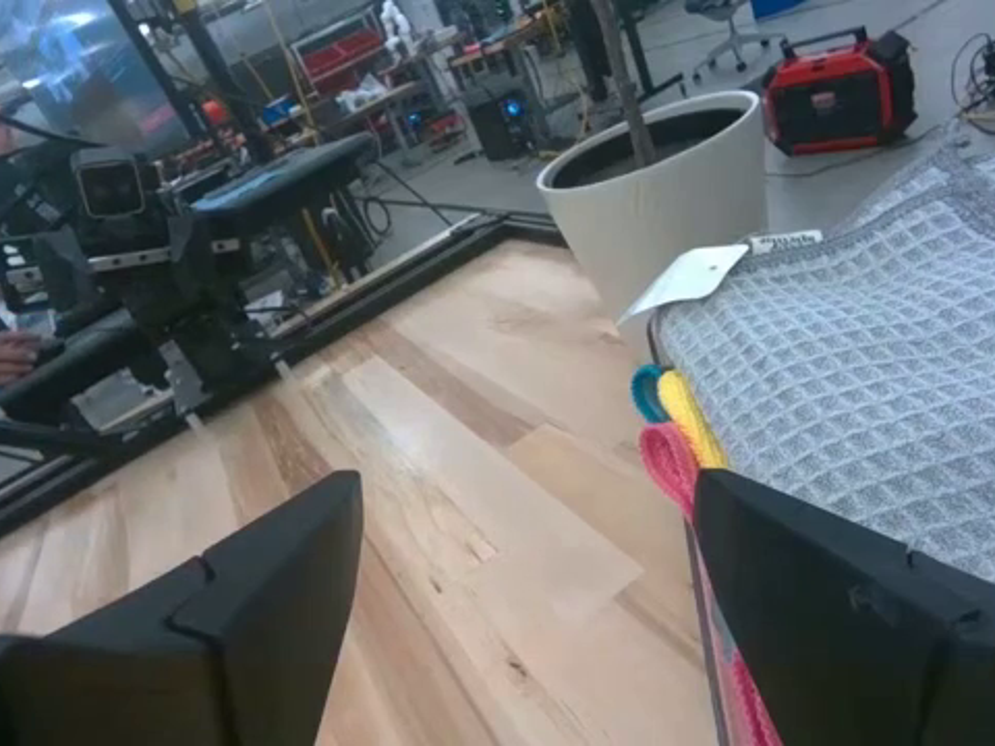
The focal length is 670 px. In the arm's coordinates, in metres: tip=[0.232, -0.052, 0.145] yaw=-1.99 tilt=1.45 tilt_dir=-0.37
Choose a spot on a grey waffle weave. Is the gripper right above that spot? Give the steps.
Grey waffle weave: pixel (921, 355)
Spot straight below the gripper: below the picture
Error right in the picture: about 0.104 m
Error up in the picture: about 0.079 m
Picture right, in the arm's axes = (cos(yaw), sin(yaw)) = (cos(-1.99), sin(-1.99)) = (-0.407, -0.913)
Picture up, in the arm's axes = (-sin(yaw), cos(yaw)) = (0.913, -0.407)
Move = error right * picture right + error up * picture up = 0.104 * (-0.407, -0.913) + 0.079 * (0.913, -0.407) = (0.030, -0.127) m
New position = tip + move = (0.232, -0.052) + (0.030, -0.127) = (0.262, -0.179) m
Length of the move = sqrt(0.030^2 + (-0.127)^2) = 0.130 m
Lined up (within 0.02 m)? 0.130 >= 0.02, so no
